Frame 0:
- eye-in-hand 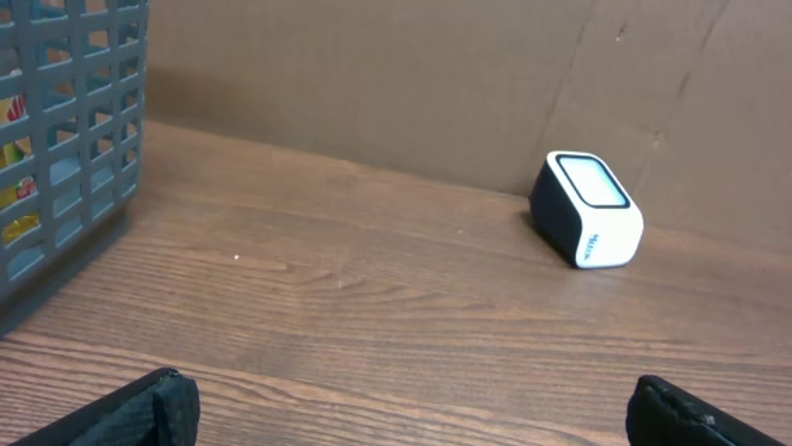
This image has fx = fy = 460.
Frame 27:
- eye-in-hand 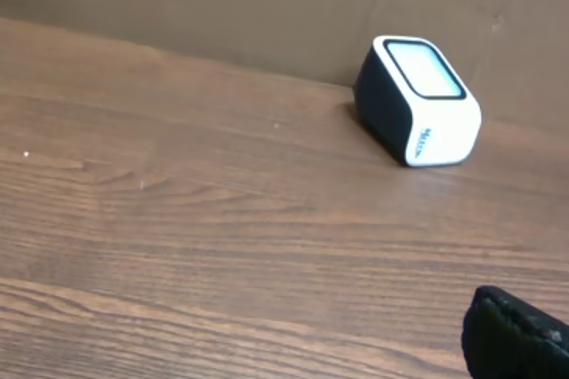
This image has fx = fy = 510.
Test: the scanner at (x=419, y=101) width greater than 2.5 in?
Yes.
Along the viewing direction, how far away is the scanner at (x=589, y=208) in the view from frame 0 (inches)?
18.8
